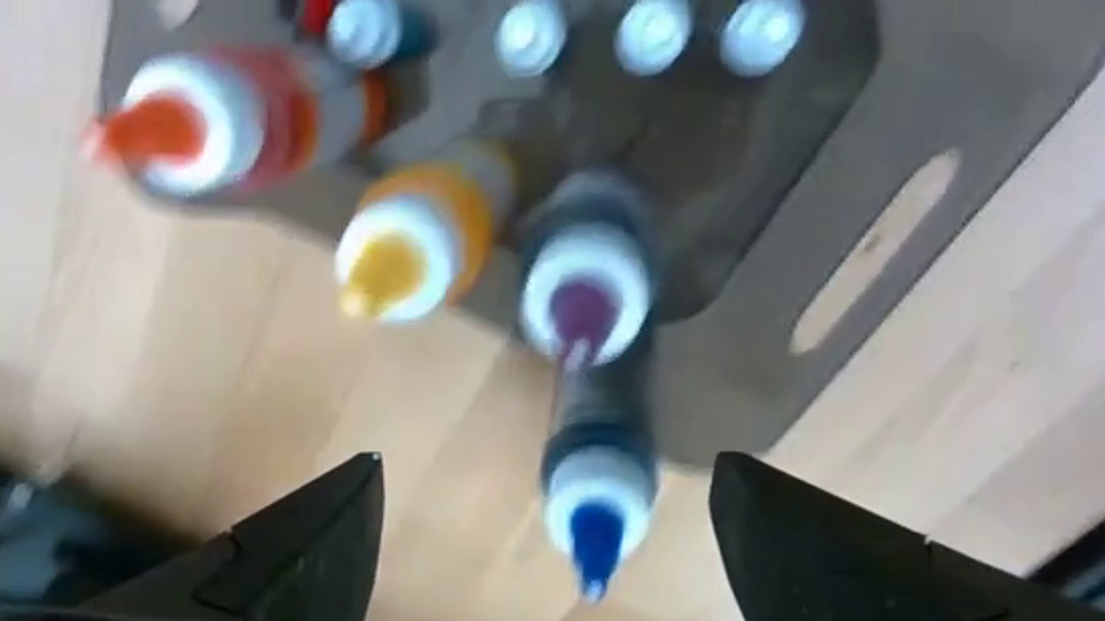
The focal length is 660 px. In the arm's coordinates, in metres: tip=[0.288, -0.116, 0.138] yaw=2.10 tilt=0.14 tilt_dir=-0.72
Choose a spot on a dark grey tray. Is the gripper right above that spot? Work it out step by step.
Dark grey tray: at (866, 242)
Where the gripper would land: (547, 270)
Error right in the picture ≈ 0.110 m
Error up in the picture ≈ 0.013 m
Picture right, in the arm's axes = (cos(yaw), sin(yaw)) = (cos(2.10), sin(2.10)) = (-0.505, 0.863)
Picture up, in the arm's axes = (-sin(yaw), cos(yaw)) = (-0.863, -0.505)
Move = error right × picture right + error up × picture up = 0.110 × (-0.505, 0.863) + 0.013 × (-0.863, -0.505) = (-0.067, 0.088) m
Target = tip + move = (0.288, -0.116) + (-0.067, 0.088) = (0.221, -0.028) m
Length of the move = √((-0.067)² + 0.088²) = 0.111 m
Lined up (within 0.02 m)? 0.111 ≥ 0.02, so no
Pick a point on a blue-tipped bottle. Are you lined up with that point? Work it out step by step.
Blue-tipped bottle: at (593, 484)
Where the gripper would land: (547, 270)
Error right in the picture ≈ 0.016 m
Error up in the picture ≈ -0.035 m
Picture right, in the arm's axes = (cos(yaw), sin(yaw)) = (cos(2.10), sin(2.10)) = (-0.505, 0.863)
Picture up, in the arm's axes = (-sin(yaw), cos(yaw)) = (-0.863, -0.505)
Move = error right × picture right + error up × picture up = 0.016 × (-0.505, 0.863) + (-0.035) × (-0.863, -0.505) = (0.022, 0.031) m
Target = tip + move = (0.288, -0.116) + (0.022, 0.031) = (0.310, -0.085) m
Length of the move = √(0.022² + 0.031²) = 0.038 m
Lined up (within 0.02 m)? 0.038 ≥ 0.02, so no
